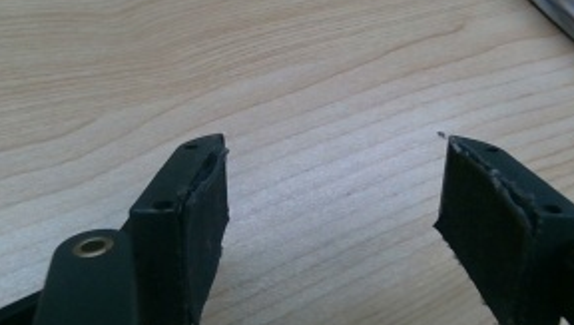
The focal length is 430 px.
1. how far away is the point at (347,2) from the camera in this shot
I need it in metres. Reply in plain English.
The estimated depth of the point at (347,2) from the camera is 0.184 m.
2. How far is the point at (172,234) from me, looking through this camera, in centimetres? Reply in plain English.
The camera sees the point at (172,234) at a depth of 7.0 cm.
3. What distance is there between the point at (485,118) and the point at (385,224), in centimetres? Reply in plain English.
Going straight from the point at (485,118) to the point at (385,224) covers 6.3 cm.
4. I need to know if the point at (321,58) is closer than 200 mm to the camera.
Yes.
